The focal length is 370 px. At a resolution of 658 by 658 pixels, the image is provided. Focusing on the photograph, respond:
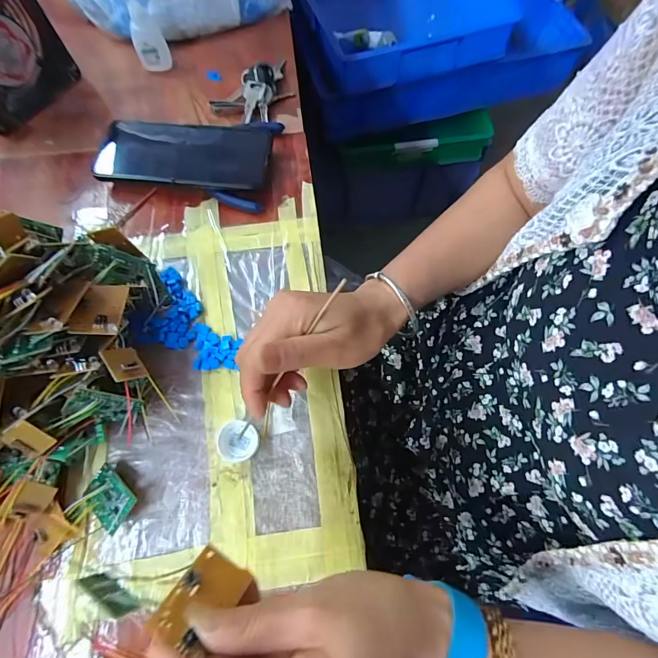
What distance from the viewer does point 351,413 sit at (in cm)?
38.4

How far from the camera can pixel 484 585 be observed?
363mm

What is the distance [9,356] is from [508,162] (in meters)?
0.432

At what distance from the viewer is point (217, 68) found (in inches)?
18.82

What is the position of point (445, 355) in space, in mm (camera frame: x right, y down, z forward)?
(113, 26, 362)

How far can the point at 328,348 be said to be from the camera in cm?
23.2

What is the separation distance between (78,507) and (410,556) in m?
0.302

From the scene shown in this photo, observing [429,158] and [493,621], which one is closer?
[493,621]

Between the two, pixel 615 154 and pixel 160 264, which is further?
pixel 160 264

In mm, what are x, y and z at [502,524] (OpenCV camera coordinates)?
(145, 164, 312)

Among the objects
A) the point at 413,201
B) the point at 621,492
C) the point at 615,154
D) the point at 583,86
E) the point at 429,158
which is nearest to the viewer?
the point at 621,492

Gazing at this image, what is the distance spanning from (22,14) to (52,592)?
0.578 m

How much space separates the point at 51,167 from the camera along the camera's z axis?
1.423 feet

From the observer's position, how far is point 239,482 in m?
0.287

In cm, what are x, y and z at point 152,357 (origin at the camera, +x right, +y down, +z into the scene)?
(-15.2, 2.5, 32.2)

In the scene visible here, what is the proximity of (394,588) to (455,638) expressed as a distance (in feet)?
0.118

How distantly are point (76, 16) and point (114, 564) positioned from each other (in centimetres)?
70.7

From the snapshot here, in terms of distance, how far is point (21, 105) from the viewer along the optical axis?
44.7cm

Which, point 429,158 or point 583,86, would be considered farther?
point 429,158

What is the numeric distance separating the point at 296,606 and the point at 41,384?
0.242m

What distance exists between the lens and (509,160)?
1.160 ft

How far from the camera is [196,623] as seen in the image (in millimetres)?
167

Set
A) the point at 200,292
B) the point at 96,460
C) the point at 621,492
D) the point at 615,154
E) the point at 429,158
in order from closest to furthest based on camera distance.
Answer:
the point at 621,492, the point at 615,154, the point at 96,460, the point at 200,292, the point at 429,158
